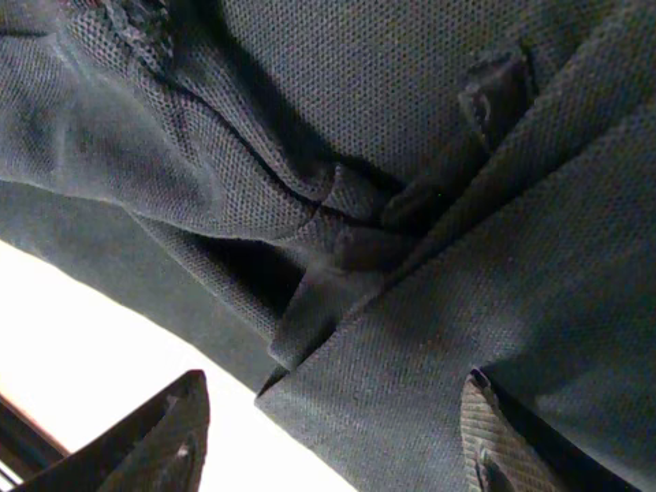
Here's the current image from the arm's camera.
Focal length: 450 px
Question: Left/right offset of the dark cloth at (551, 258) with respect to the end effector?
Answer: Close to 0.036 m right.

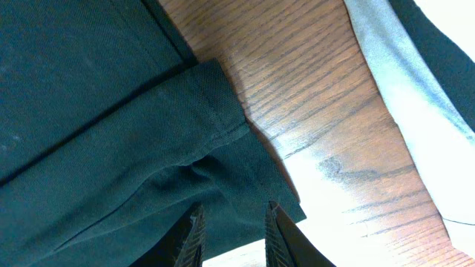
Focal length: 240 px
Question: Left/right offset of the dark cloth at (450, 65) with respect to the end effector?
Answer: Close to 0.107 m right.

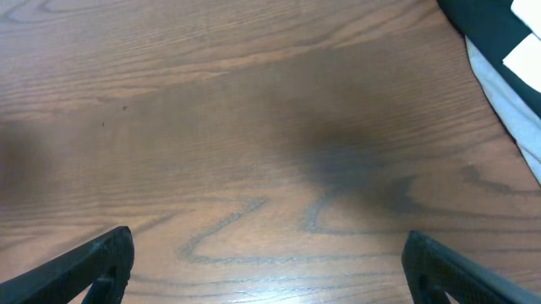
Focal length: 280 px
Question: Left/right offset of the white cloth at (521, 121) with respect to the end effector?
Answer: Close to 0.246 m right.

